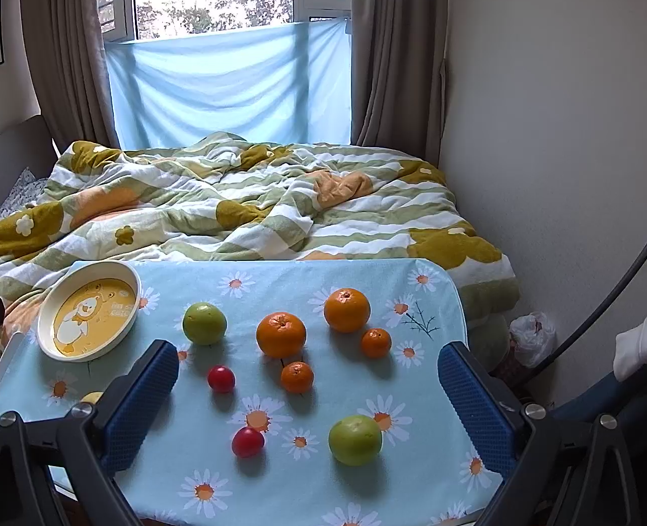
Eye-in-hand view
Question: How far does the small mandarin at (297, 377) lie from the point of view of this shot (cm)? Use a full sentence.
Answer: From the lens, the small mandarin at (297, 377) is about 32 cm away.

Question: In this picture, how far from the camera is the point at (256, 519) (cm)? Use a full sentence.
Answer: Along the camera's viewing axis, the point at (256, 519) is 22 cm out.

Question: the depth at the point at (385, 173) (cm)? Use a full sentence.
Answer: Along the camera's viewing axis, the point at (385, 173) is 110 cm out.

Question: Find the depth of the large orange at (280, 335). (Unit: cm) Use a full sentence.
Answer: The depth of the large orange at (280, 335) is 34 cm.

Question: Which of the two, the point at (418, 234) or the daisy cloth at (295, 286), is further from the camera? Use a full sentence.
Answer: Given the point at (418, 234) and the daisy cloth at (295, 286), the farther one from the lens is the point at (418, 234).

Question: How far is the point at (529, 183) from where the picture was taken (cm)? Use a full sentence.
Answer: The point at (529, 183) appears at a camera distance of 75 cm.

Question: What's the camera depth reading for the point at (180, 404) (cm)? Use a full sentence.
Answer: Relative to the camera, the point at (180, 404) sits at a depth of 30 cm.

Question: Compute the depth of the point at (180, 49) in camera coordinates. (Unit: cm) Use a full sentence.
Answer: From the lens, the point at (180, 49) is about 117 cm away.

